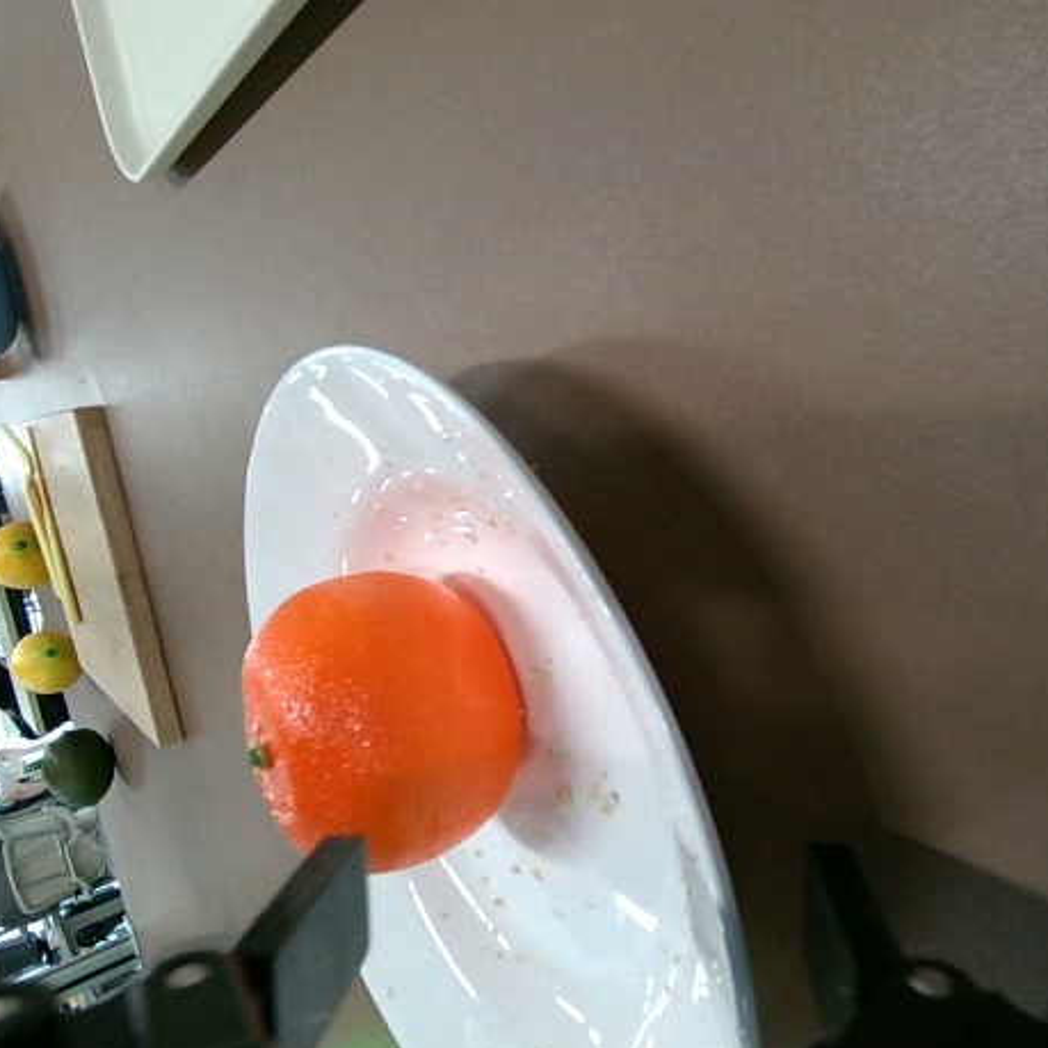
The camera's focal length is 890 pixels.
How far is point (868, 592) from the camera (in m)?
0.148
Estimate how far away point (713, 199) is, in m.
0.154
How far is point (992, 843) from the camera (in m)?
0.141
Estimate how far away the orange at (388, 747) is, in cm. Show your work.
True size ≈ 7.0 cm
Edges: (359, 573), (408, 864)
Size in pixels = √((408 − 359)² + (864 − 573)²) = 295 px
Depth = focal length × true size / size in pixels = 890 × 7.0 / 295 = 21.1 cm
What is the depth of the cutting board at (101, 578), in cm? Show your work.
True size ≈ 23.3 cm
Edges: (62, 415), (137, 728)
Size in pixels = √((137 − 62)² + (728 − 415)²) = 322 px
Depth = focal length × true size / size in pixels = 890 × 23.3 / 322 = 64.4 cm
